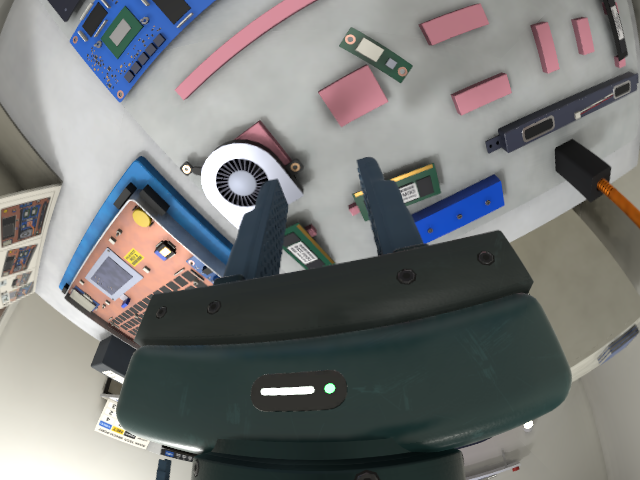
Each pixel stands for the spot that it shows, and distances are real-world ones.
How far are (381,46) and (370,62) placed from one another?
14 mm

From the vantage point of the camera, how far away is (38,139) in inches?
6.26

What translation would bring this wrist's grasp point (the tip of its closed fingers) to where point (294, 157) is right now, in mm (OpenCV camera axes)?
(-20, -30, 45)

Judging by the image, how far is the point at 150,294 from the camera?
303mm

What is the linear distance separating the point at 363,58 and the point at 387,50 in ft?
0.056

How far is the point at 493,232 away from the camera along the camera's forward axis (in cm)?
6.1

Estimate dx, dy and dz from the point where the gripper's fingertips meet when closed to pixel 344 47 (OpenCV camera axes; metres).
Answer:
(0.015, -0.091, -0.009)

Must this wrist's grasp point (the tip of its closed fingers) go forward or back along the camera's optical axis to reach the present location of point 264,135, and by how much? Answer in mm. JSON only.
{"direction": "forward", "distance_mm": 26}

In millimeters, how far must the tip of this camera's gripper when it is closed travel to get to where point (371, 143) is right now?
66

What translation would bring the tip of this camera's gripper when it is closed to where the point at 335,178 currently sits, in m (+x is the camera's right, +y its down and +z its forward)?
(0.012, -0.016, 0.058)

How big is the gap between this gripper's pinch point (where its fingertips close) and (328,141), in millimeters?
54

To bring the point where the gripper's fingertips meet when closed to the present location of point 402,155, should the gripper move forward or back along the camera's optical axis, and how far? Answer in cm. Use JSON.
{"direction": "forward", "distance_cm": 4.4}

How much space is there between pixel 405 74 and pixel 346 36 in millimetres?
47

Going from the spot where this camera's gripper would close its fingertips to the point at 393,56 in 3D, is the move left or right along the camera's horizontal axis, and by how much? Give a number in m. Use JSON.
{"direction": "right", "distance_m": 0.048}

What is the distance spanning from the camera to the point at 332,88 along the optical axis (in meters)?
0.154

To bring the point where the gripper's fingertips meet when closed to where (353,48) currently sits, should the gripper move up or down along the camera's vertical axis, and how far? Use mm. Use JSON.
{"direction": "up", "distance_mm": 90}

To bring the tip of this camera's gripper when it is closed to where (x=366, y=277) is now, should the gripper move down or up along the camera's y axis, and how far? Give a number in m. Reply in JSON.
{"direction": "down", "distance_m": 0.041}

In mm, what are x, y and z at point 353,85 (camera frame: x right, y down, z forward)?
(22, -100, 153)

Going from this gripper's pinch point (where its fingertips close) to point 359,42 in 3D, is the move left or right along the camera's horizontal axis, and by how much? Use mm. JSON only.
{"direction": "right", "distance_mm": 25}

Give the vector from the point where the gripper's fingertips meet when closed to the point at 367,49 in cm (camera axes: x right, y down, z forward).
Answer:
(2.9, -8.6, -1.4)
